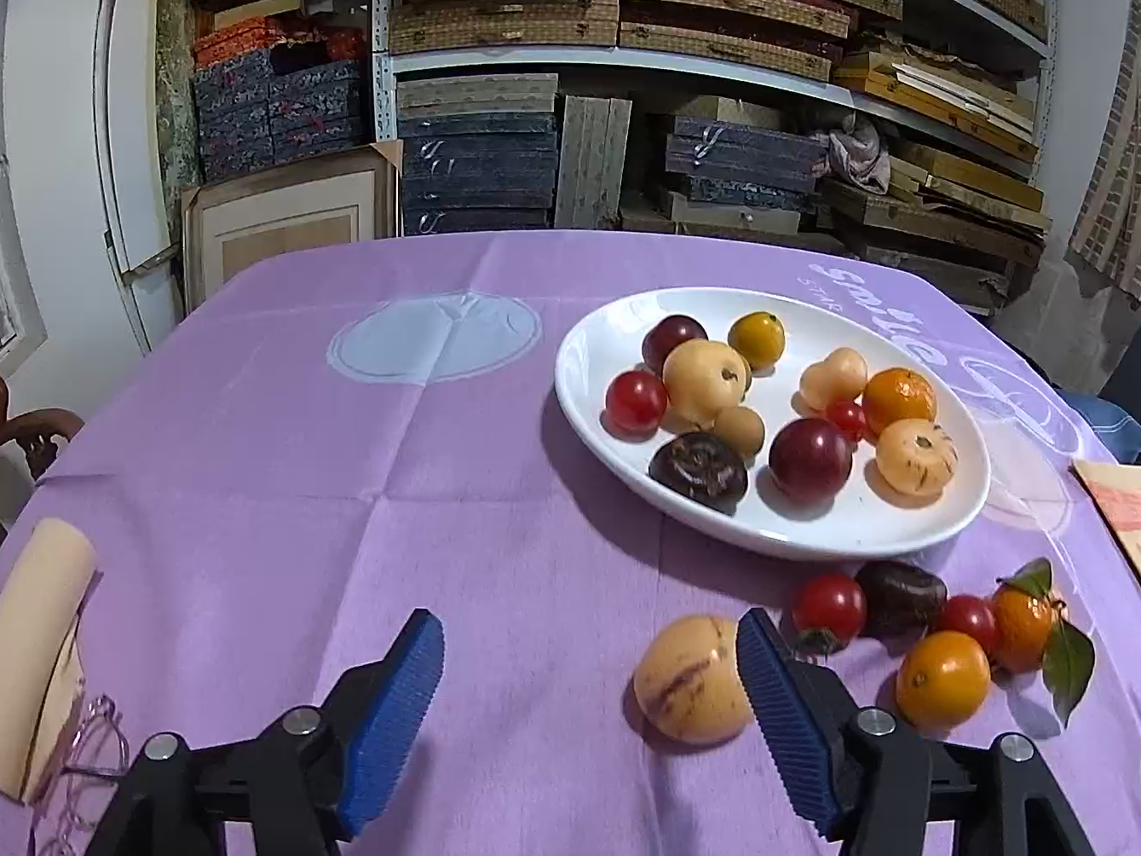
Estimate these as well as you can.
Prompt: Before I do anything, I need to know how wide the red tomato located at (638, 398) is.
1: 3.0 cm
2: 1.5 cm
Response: 1

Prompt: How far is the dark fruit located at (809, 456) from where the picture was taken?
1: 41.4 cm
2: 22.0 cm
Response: 2

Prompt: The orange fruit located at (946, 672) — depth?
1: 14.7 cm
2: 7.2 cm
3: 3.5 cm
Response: 1

